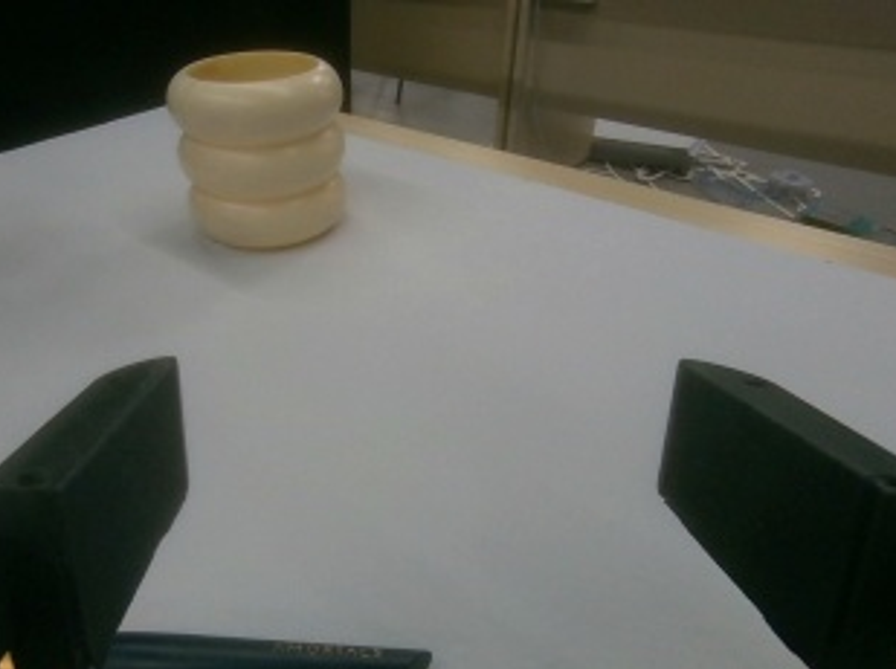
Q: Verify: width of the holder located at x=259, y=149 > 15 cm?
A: nope
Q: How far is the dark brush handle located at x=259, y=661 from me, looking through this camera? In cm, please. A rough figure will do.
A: 18
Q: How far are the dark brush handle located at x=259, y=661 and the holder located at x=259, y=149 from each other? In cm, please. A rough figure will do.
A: 27
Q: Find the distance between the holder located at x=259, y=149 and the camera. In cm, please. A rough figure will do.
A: 36
